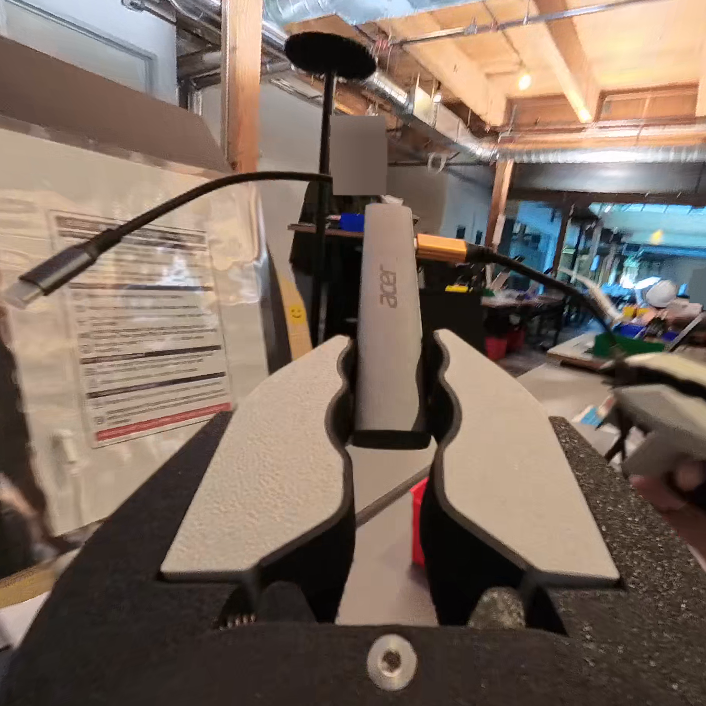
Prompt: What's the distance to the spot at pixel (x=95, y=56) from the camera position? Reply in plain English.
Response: From the viewpoint of this photo, the spot at pixel (x=95, y=56) is 3455 mm away.

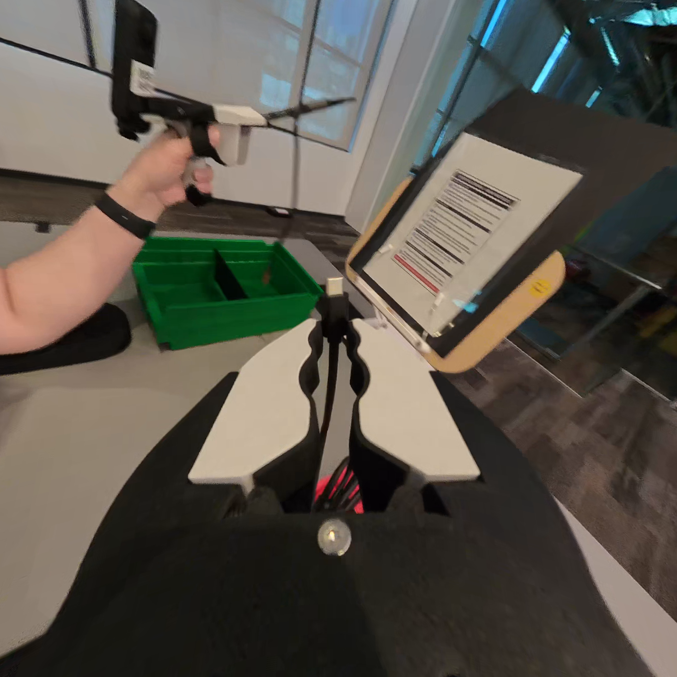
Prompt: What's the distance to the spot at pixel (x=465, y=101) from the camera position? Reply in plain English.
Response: From the viewpoint of this photo, the spot at pixel (x=465, y=101) is 3704 mm away.

